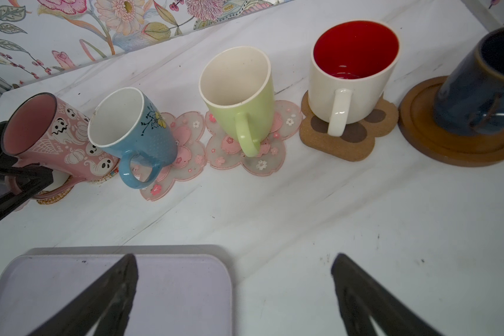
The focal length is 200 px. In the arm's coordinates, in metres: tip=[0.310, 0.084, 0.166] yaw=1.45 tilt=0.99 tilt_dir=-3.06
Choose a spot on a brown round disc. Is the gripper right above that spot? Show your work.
Brown round disc: at (435, 139)
Spot straight below the gripper: (269, 264)
Offset right in the picture ≈ 0.198 m
Offset up in the picture ≈ 0.115 m
Picture right, in the arm's axes = (cos(yaw), sin(yaw)) = (cos(1.45), sin(1.45)) = (0.121, 0.993)
Picture up, in the arm's axes = (-sin(yaw), cos(yaw)) = (-0.993, 0.121)
Move = offset right * picture right + offset up * picture up = 0.198 * (0.121, 0.993) + 0.115 * (-0.993, 0.121) = (-0.090, 0.211) m
Goal = tip + move = (0.310, 0.084) + (-0.090, 0.211) = (0.220, 0.295) m
Distance to move = sqrt((-0.090)^2 + 0.211^2) = 0.229 m
Lined up (within 0.02 m)? 0.229 >= 0.02, so no
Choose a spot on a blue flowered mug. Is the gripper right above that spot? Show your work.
Blue flowered mug: at (134, 128)
Spot straight below the gripper: (269, 264)
Offset right in the picture ≈ -0.128 m
Offset up in the picture ≈ 0.130 m
Picture right, in the arm's axes = (cos(yaw), sin(yaw)) = (cos(1.45), sin(1.45)) = (0.121, 0.993)
Picture up, in the arm's axes = (-sin(yaw), cos(yaw)) = (-0.993, 0.121)
Move = offset right * picture right + offset up * picture up = -0.128 * (0.121, 0.993) + 0.130 * (-0.993, 0.121) = (-0.145, -0.111) m
Goal = tip + move = (0.310, 0.084) + (-0.145, -0.111) = (0.165, -0.027) m
Distance to move = sqrt((-0.145)^2 + (-0.111)^2) = 0.183 m
Lined up (within 0.02 m)? 0.183 >= 0.02, so no
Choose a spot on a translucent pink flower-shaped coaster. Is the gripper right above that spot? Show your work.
Translucent pink flower-shaped coaster: at (183, 156)
Spot straight below the gripper: (269, 264)
Offset right in the picture ≈ -0.123 m
Offset up in the picture ≈ 0.145 m
Picture right, in the arm's axes = (cos(yaw), sin(yaw)) = (cos(1.45), sin(1.45)) = (0.121, 0.993)
Picture up, in the arm's axes = (-sin(yaw), cos(yaw)) = (-0.993, 0.121)
Move = offset right * picture right + offset up * picture up = -0.123 * (0.121, 0.993) + 0.145 * (-0.993, 0.121) = (-0.159, -0.105) m
Goal = tip + move = (0.310, 0.084) + (-0.159, -0.105) = (0.151, -0.021) m
Distance to move = sqrt((-0.159)^2 + (-0.105)^2) = 0.191 m
Lined up (within 0.02 m)? 0.191 >= 0.02, so no
